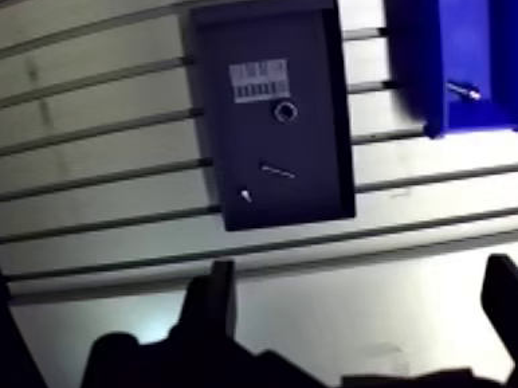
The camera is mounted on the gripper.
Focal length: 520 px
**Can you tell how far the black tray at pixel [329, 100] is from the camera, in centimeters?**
46.0 centimeters, roughly.

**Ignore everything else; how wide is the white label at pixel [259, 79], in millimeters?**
Close to 37 millimeters.

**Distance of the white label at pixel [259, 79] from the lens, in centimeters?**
Depth: 45.3 centimeters.

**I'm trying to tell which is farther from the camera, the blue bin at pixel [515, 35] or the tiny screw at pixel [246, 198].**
The tiny screw is further away.

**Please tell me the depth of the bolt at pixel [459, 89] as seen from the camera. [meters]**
The bolt at pixel [459, 89] sits about 0.452 meters away.

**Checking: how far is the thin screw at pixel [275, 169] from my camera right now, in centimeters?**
Maybe 48.5 centimeters.

